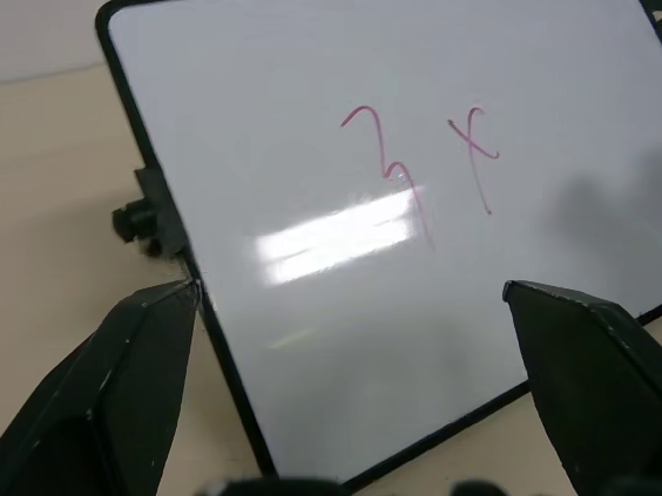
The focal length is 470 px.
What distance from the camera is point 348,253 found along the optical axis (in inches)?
6.97

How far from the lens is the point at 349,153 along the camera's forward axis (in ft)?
0.616

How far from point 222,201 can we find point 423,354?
0.310 ft

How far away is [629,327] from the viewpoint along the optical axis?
7.3cm

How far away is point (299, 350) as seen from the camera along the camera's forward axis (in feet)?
0.535

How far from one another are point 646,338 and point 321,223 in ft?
0.394

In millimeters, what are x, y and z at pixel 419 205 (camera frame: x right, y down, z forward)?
(36, -17, 192)

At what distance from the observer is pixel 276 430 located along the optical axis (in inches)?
6.08

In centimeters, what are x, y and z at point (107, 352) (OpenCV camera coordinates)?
(-3.3, 1.5, 6.6)

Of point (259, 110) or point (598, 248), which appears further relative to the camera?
point (598, 248)

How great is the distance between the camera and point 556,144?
8.82 inches

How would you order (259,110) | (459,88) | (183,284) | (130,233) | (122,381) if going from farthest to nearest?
(459,88), (259,110), (130,233), (183,284), (122,381)

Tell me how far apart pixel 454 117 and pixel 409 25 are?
0.049m

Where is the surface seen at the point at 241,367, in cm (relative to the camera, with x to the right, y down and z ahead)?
(-3.1, 4.1, 15.6)

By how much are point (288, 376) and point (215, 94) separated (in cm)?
11.0

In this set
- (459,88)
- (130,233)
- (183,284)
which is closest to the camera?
(183,284)

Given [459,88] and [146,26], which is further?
[459,88]

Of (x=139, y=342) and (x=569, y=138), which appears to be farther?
(x=569, y=138)

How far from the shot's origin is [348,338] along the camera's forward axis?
0.556 feet

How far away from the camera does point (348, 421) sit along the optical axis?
6.39 inches

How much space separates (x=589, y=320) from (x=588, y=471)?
0.080 feet

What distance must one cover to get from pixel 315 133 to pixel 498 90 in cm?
9.7

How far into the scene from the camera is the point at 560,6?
251mm
